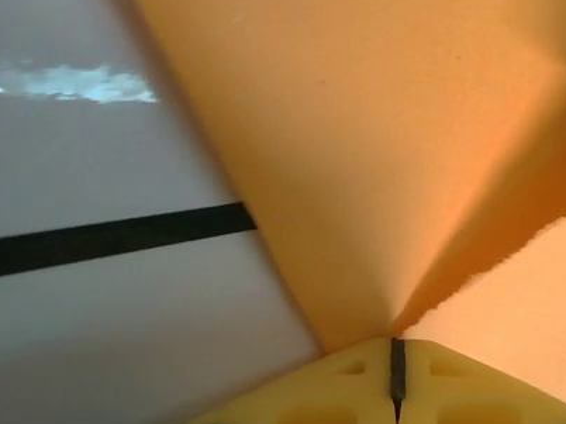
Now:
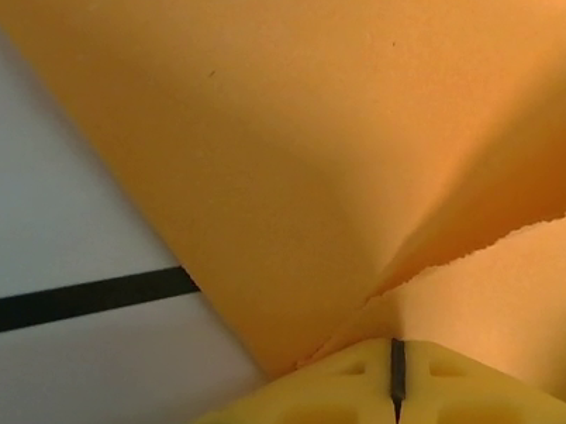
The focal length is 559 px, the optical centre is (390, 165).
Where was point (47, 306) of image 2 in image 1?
[147, 232]
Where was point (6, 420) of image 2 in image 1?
[108, 344]
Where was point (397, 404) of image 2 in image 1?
on the gripper
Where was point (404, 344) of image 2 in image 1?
on the gripper
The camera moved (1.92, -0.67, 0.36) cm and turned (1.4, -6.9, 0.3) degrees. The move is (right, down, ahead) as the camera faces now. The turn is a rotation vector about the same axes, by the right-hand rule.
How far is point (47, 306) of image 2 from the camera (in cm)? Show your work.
Same point in image 1: (147, 232)
Lens distortion: small
Corrected for the turn = (147, 232) rotated by (-1.4, 6.9, -0.3) degrees = (223, 244)
Parallax in x = 223 - 47 = 176 px
Pixels from centre = 223 - 390 = -167 px
Depth = (focal length * move right - pixels from centre * move ahead) / parallax = (559 * 1.92 - (-167) * 0.36) / 176 = (1073.28 - (-60.12)) / 176 = 1133.4 / 176 = 6.4 cm
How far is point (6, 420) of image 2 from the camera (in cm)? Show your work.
Same point in image 1: (108, 344)
Lens distortion: small
Corrected for the turn = (108, 344) rotated by (-1.4, 6.9, -0.3) degrees = (187, 351)
Parallax in x = 187 - 6 = 181 px
Pixels from centre = 187 - 390 = -203 px
Depth = (focal length * move right - pixels from centre * move ahead) / parallax = (559 * 1.92 - (-203) * 0.36) / 181 = (1073.28 - (-73.08)) / 181 = 1146.36 / 181 = 6.3 cm
